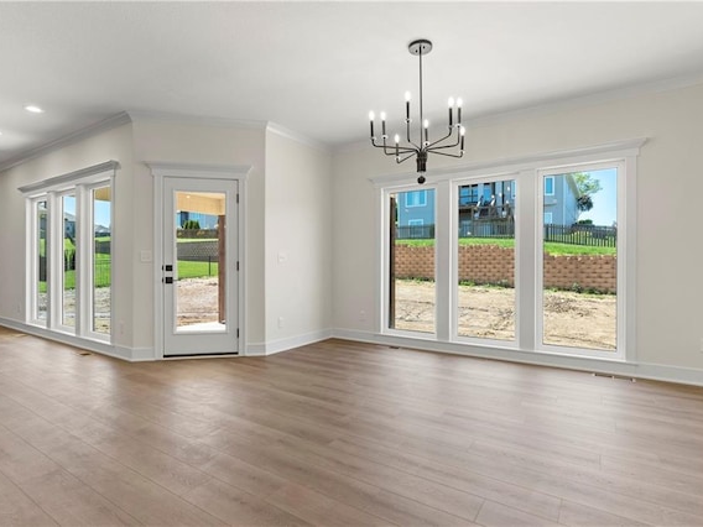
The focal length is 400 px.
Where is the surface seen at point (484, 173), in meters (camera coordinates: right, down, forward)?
(1.66, -1.12, 4.91)

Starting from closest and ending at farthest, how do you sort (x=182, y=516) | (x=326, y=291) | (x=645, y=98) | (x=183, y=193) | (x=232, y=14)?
(x=182, y=516)
(x=232, y=14)
(x=645, y=98)
(x=183, y=193)
(x=326, y=291)

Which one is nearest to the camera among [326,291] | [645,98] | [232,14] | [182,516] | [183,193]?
[182,516]

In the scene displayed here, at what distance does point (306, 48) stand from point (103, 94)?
241 centimetres

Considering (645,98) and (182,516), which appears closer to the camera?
(182,516)

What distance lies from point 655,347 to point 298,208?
14.7 ft

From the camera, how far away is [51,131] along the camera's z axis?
5447mm

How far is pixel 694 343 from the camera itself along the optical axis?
12.2 ft

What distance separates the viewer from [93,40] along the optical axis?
313 centimetres

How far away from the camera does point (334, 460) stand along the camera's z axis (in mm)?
2360

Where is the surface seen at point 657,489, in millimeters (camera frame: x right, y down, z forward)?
(1596, 1176, 2030)

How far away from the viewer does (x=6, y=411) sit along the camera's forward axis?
316cm

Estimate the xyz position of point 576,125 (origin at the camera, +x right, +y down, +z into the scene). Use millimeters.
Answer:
(2459, -1509, 4282)

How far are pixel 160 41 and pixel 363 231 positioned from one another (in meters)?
3.49

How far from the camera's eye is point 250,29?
2.96 m

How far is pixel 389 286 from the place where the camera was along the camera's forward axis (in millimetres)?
5811

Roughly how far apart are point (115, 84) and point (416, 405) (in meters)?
4.15

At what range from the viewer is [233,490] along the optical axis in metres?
2.06

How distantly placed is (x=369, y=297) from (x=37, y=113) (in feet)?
15.5

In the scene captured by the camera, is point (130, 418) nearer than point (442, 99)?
Yes

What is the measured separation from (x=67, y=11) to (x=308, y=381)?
349 centimetres

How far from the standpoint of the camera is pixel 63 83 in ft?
12.8

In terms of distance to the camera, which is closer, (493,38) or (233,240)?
(493,38)
